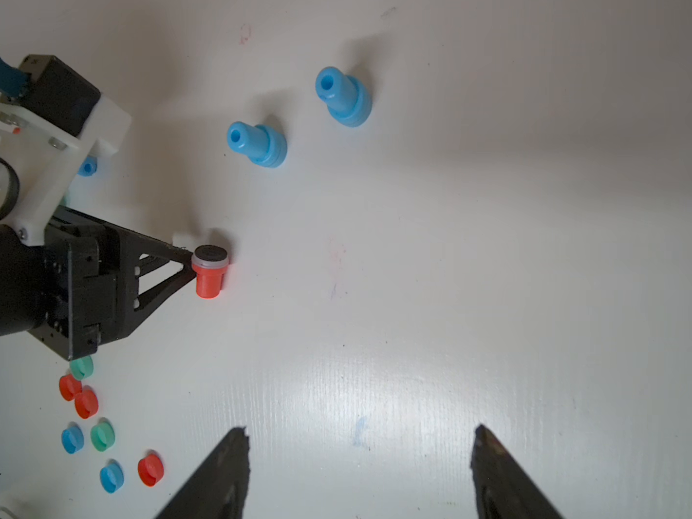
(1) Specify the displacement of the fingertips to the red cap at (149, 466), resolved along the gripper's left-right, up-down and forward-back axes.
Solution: Move 20.7 centimetres left, 21.8 centimetres down and 13.8 centimetres forward.
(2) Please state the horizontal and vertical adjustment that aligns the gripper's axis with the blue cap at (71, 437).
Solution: The alignment correction needed for the blue cap at (71, 437) in the gripper frame is 31.7 centimetres left and 22.8 centimetres down.
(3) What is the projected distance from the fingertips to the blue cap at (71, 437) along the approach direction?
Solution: Roughly 17.5 centimetres ahead of the tips.
